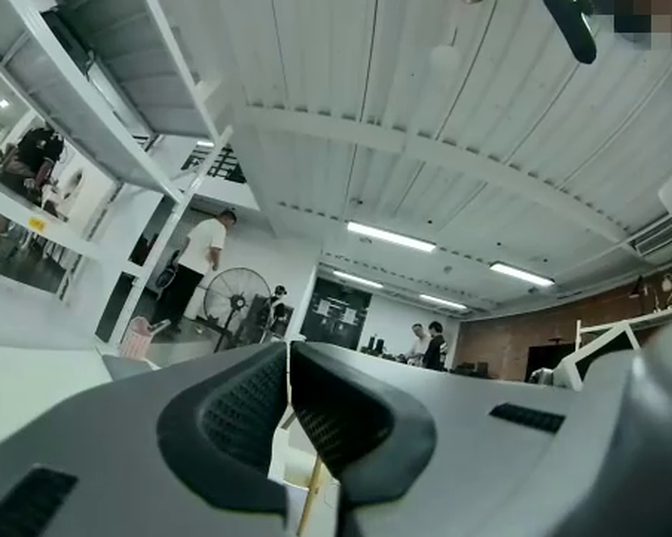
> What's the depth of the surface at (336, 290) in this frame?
611.7 cm
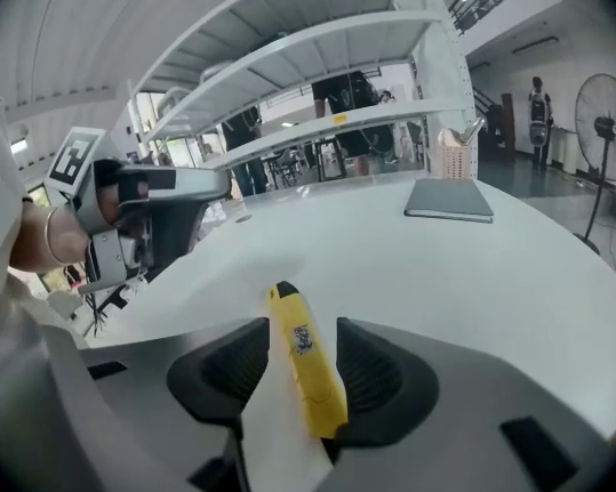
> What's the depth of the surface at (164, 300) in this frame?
24.9 cm
